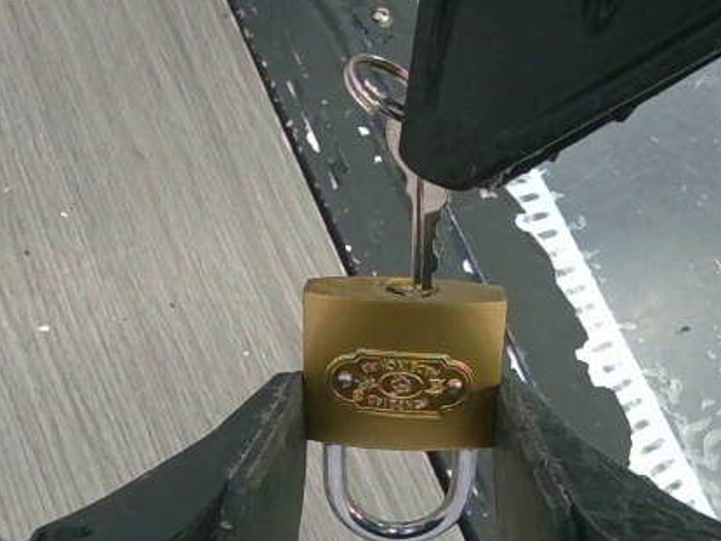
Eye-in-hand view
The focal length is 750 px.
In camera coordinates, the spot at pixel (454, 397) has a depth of 135 mm.
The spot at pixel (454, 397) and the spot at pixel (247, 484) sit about 54 mm from each other.
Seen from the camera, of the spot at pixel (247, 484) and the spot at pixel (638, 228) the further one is the spot at pixel (638, 228).
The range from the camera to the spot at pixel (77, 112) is 337 mm.
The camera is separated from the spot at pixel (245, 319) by 324 mm.
